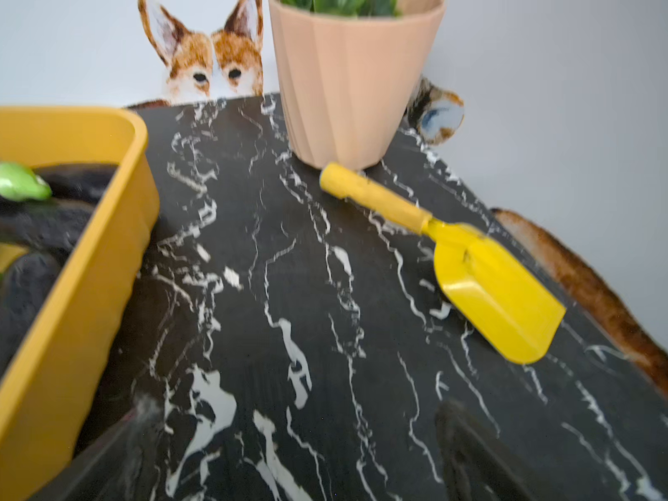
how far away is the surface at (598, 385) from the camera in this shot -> Somewhere near 0.187 meters.
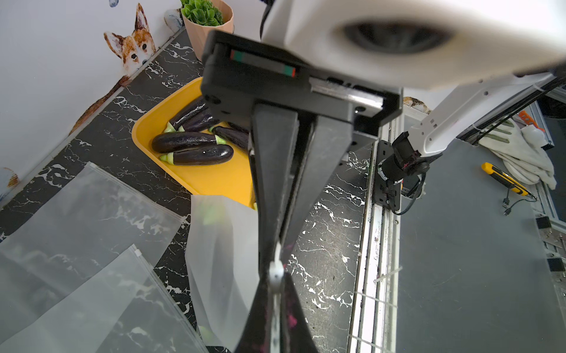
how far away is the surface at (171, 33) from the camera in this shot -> Somewhere near 0.660 meters.
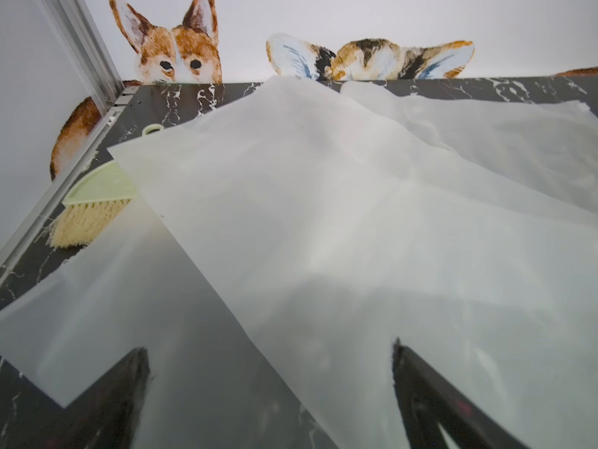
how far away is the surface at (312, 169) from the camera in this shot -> Somewhere near 0.247 meters.
